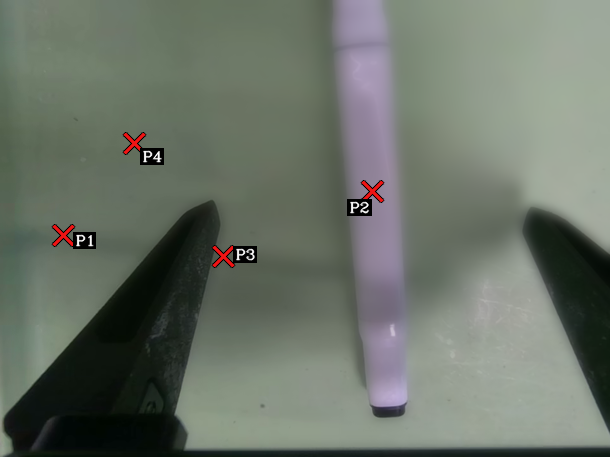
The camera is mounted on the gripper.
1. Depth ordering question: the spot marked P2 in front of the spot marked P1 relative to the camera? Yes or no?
yes
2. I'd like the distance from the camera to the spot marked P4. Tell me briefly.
About 13.7cm from the camera.
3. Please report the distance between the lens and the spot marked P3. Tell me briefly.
Depth: 14.2cm.
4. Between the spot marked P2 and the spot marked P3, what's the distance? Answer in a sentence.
It's about 5.6cm.
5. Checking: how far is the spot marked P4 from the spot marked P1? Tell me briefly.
Approximately 4.2cm.
